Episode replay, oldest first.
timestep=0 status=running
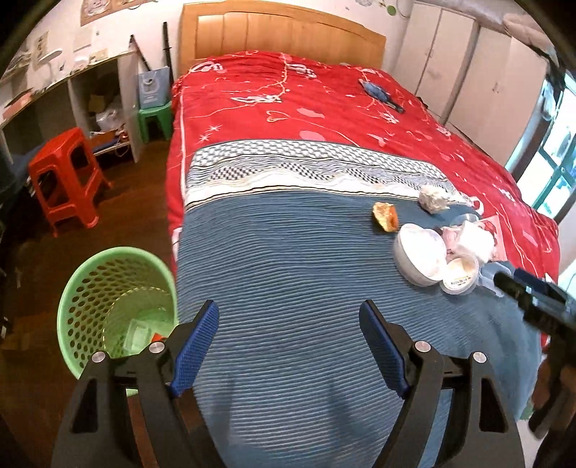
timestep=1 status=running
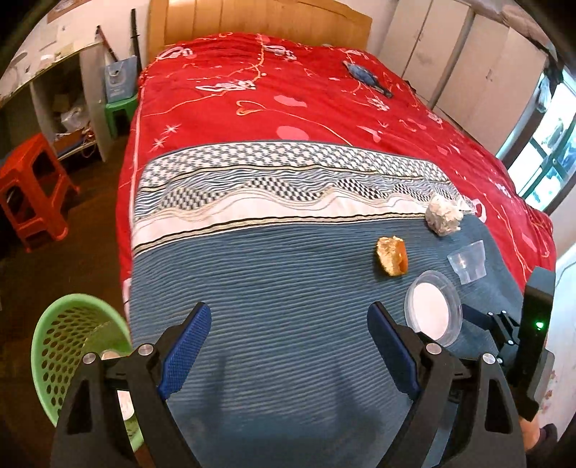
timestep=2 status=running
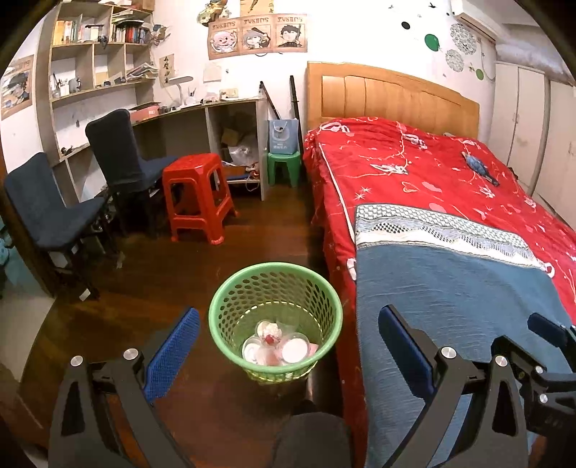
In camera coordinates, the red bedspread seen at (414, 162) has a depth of 0.91 m.
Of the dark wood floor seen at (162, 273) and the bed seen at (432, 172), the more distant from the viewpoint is the dark wood floor.
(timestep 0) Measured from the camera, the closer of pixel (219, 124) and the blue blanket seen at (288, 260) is the blue blanket seen at (288, 260).
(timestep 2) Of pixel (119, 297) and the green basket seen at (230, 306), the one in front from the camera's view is the green basket seen at (230, 306).
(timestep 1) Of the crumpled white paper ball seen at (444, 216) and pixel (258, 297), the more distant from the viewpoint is the crumpled white paper ball seen at (444, 216).
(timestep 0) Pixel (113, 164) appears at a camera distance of 1.09 m.
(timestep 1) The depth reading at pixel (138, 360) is 0.06 m.
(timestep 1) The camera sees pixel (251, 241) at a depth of 0.22 m.
